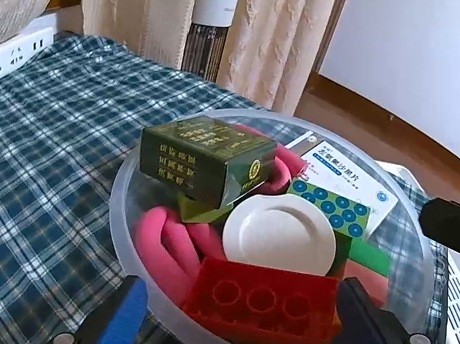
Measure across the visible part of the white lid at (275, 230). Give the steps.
Real size ≈ 6.6 cm
Opposite edges: (226, 222), (335, 240)
Apparent size = √((335 − 226)² + (240 − 222)²) = 110 px
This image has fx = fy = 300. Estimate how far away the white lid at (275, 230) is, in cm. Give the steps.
Distance from the camera = focal length × real size / apparent size = 300 × 6.6 / 110 = 18.0 cm
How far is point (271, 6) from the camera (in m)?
0.87
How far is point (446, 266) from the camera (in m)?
0.21
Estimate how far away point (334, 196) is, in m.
0.20
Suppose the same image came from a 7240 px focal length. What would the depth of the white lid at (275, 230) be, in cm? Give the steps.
Distance from the camera = focal length × real size / apparent size = 7240 × 6.6 / 110 = 434.4 cm
